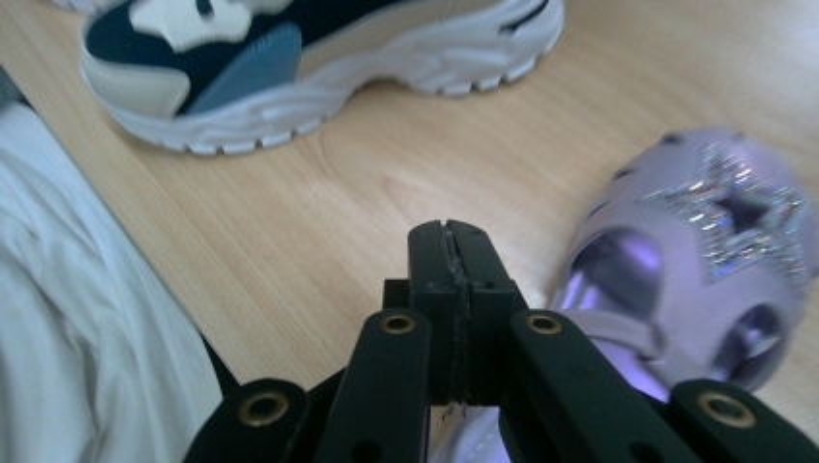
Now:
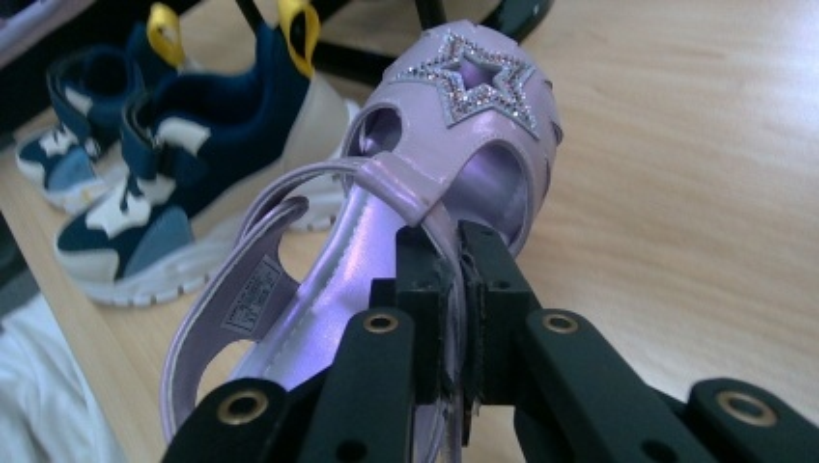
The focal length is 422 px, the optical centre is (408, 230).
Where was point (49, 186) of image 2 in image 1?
out of view
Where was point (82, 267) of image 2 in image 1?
[127, 87]
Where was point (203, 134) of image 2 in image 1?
out of view
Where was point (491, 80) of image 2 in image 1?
moved
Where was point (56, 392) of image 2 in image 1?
[62, 241]
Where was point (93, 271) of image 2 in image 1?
[145, 96]
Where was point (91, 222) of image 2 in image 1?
[139, 24]
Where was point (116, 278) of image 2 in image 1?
[178, 113]
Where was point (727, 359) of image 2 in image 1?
out of view
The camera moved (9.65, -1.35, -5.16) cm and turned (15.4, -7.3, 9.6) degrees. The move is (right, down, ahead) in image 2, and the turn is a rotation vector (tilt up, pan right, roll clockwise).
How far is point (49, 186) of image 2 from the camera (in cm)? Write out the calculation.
Match in image 1: out of view, so can't triangulate
Depth by eye ≈ 33.9 cm
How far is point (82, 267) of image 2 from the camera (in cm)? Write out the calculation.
Match in image 1: (127, 87)
Lens distortion: small
Without the rotation = (127, 87) rotated by (-15.4, 7.3, -9.6) degrees = (199, 250)
Parallax in x = 199 − 82 = 117 px
Pixels from centre = 199 − 408 = -209 px
Depth = (focal length × move right − pixels from centre × move ahead) / parallax = (422 × 9.65 − (-209) × (-5.16)) / 117 = (4072.3 − 1078.44) / 117 = 2993.86 / 117 = 25.6 cm
